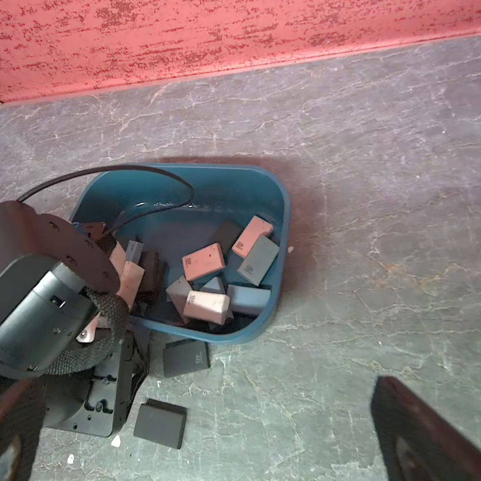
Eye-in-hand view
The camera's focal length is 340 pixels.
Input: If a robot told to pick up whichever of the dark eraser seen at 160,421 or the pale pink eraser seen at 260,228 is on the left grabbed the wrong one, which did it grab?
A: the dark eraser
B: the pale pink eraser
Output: B
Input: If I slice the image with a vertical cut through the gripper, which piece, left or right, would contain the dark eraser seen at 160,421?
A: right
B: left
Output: B
